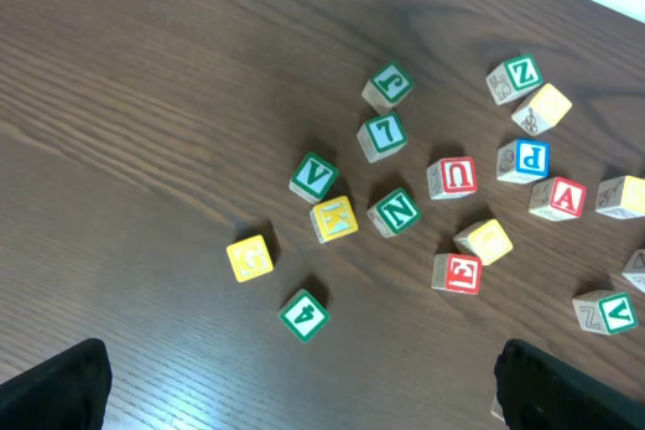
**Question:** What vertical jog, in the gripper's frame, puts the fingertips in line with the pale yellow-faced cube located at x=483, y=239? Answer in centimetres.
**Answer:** down by 8.9 centimetres

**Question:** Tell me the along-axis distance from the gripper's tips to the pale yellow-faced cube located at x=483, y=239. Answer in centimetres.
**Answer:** 22.4 centimetres

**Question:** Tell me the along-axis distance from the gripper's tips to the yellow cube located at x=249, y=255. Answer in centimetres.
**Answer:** 20.3 centimetres

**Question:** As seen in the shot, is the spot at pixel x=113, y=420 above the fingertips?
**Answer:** nope

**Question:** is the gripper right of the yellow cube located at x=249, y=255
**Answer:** yep

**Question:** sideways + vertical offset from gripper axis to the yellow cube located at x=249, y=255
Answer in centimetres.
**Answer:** left by 4.0 centimetres and down by 9.3 centimetres

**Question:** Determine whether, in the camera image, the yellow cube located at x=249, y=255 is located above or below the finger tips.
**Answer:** above

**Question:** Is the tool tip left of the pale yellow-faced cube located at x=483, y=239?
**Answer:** yep

